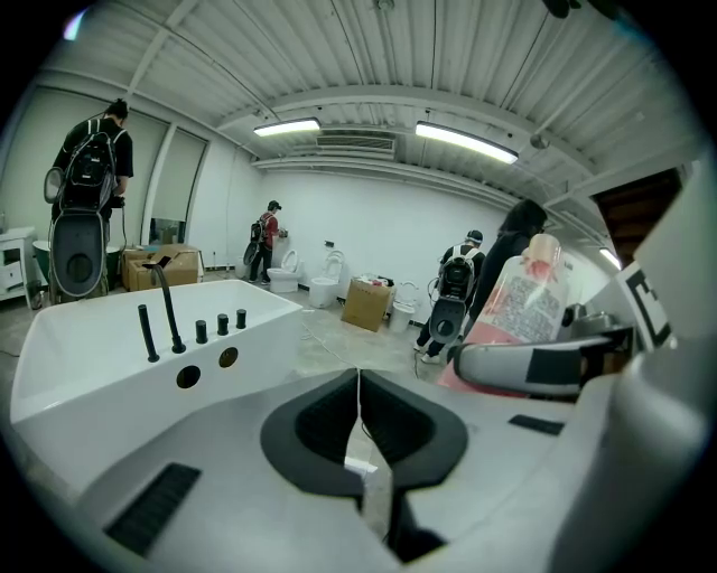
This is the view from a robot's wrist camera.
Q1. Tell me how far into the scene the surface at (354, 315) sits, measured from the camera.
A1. Approximately 8.2 ft.

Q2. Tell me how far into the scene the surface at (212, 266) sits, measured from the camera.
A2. Approximately 10.1 ft.

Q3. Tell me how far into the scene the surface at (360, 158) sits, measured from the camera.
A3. Approximately 8.3 ft.

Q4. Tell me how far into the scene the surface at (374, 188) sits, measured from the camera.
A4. Approximately 9.8 ft.

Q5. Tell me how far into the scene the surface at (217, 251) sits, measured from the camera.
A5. Approximately 10.3 ft.

